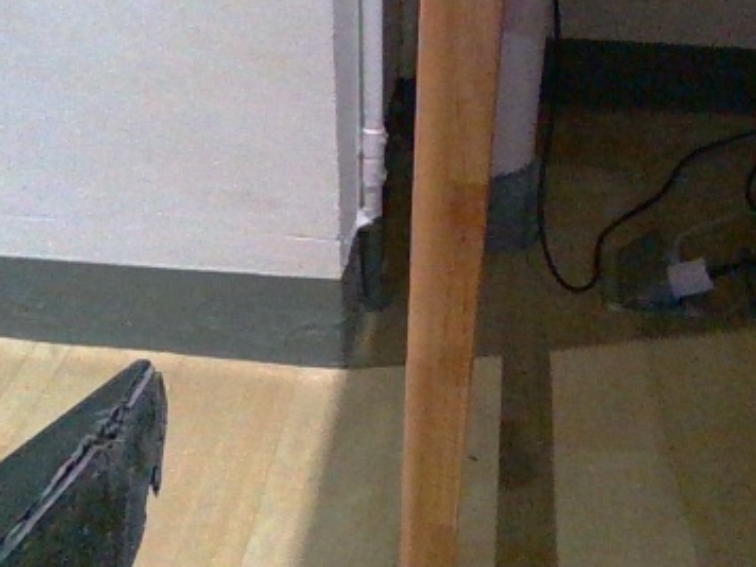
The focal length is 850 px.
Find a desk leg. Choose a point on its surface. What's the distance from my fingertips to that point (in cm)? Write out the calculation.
Where the fingertips would meet: at (497, 400), depth: about 10.2 cm
Desk leg: at (459, 168), depth: about 39.2 cm
Ahead = object depth - fingertip depth = 39.2 - 10.2 = 29.0 cm
Right of the fingertips: about 0.8 cm
Down from the fingertips: about -4.6 cm
Distance = sqrt(ahead^2 + right^2 + down^2) = sqrt(29.0^2 + 0.8^2 + (-4.6)^2) = 29.4 cm
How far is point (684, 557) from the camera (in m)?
0.693
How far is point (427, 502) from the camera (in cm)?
52.1
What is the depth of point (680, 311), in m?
0.972
